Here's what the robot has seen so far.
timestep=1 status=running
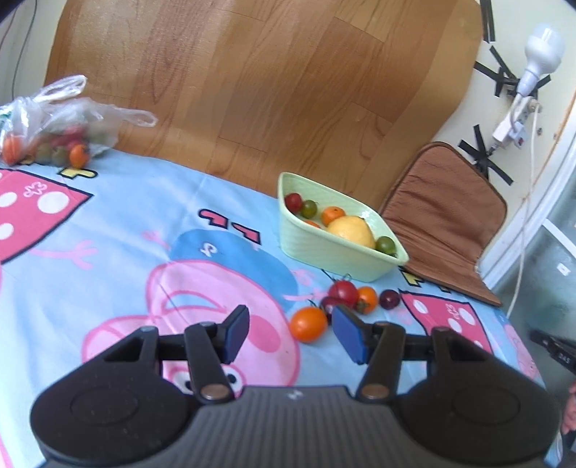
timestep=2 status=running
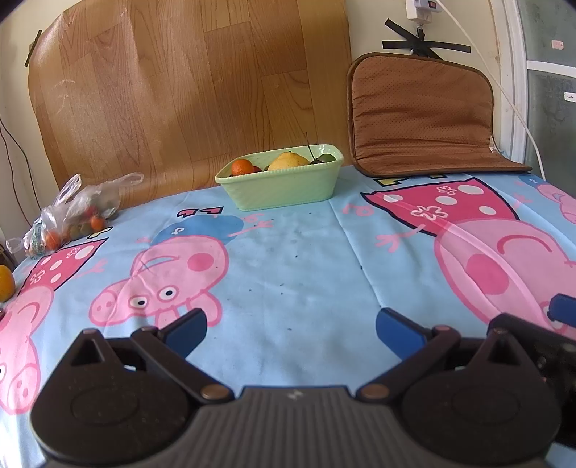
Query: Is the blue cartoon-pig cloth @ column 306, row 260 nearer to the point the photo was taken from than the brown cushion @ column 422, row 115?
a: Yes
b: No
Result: a: Yes
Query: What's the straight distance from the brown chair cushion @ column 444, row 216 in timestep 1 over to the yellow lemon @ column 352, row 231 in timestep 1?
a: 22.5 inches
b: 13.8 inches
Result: b: 13.8 inches
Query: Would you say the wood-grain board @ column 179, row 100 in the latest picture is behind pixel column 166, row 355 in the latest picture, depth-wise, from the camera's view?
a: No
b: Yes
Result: b: Yes
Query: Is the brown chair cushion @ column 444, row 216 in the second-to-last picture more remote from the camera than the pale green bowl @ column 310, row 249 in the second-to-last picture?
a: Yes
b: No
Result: a: Yes
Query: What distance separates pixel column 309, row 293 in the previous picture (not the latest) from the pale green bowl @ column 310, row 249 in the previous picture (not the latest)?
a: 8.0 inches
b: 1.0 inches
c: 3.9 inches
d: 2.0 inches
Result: d: 2.0 inches
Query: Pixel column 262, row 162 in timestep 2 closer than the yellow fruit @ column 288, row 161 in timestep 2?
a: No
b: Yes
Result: a: No
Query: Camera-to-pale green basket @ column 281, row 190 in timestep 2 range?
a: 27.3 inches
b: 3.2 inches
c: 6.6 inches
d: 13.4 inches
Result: d: 13.4 inches
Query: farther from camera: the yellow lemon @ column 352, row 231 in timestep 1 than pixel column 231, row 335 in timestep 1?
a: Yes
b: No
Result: a: Yes
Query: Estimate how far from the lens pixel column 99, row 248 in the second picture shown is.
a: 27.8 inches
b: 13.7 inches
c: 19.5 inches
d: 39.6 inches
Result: b: 13.7 inches
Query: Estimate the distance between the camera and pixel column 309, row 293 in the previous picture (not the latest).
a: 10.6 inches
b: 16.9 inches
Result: a: 10.6 inches
